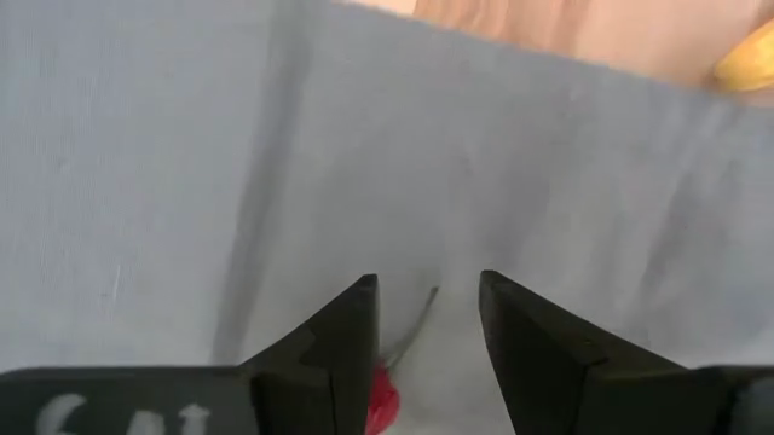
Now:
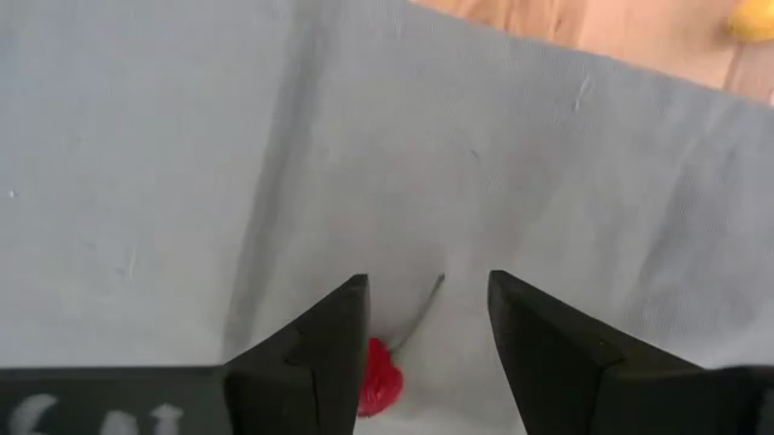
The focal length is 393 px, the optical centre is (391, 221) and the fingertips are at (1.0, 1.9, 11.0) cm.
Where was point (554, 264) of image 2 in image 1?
[551, 276]
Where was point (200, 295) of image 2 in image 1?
[188, 308]
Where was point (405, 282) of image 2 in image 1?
[399, 298]
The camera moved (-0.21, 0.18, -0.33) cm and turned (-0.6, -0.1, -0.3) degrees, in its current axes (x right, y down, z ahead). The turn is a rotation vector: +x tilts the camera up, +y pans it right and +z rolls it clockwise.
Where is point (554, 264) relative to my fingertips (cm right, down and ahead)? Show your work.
In image 1: (551, 276)
Lens distortion: small
With the camera's turn undone = (551, 276) rotated by (0.6, 0.1, 0.3) degrees = (551, 273)
Disparity in y = 273 − 264 = 9 px, too small to triangulate
Depth ≈ 12.8 cm
Right of the camera = (x − centre x) × depth / focal length = (554 − 391) × 12.8 / 393 = 5.3 cm
Down from the camera = (y − centre y) × depth / focal length = (264 − 221) × 12.8 / 393 = 1.4 cm
From the fingertips = (right, down, depth) − fingertips = (5.3, 1.4, 12.8) − (1.0, 1.9, 11.0) = (4.3, -0.5, 1.8) cm
Between the fingers? no
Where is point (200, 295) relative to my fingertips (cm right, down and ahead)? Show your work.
In image 1: (188, 308)
Lens distortion: small
With the camera's turn undone = (188, 308) rotated by (0.6, 0.1, 0.3) degrees = (189, 303)
Disparity in x = 189 − 200 = -11 px
Pixels from centre = 189 − 391 = -202 px
Depth = (focal length × move right − pixels from centre × move ahead) / disparity = (393 × (-0.21) − (-202) × (-0.33)) / (-11) = (-82.53 − 66.66) / (-11) = -149.19 / (-11) = 13.6 cm
Right of the camera = (x − centre x) × depth / focal length = (200 − 391) × 13.6 / 393 = -6.6 cm
Down from the camera = (y − centre y) × depth / focal length = (295 − 221) × 13.6 / 393 = 2.6 cm
From the fingertips = (right, down, depth) − fingertips = (-6.6, 2.6, 13.6) − (1.0, 1.9, 11.0) = (-7.6, 0.7, 2.6) cm
Between the fingers? no
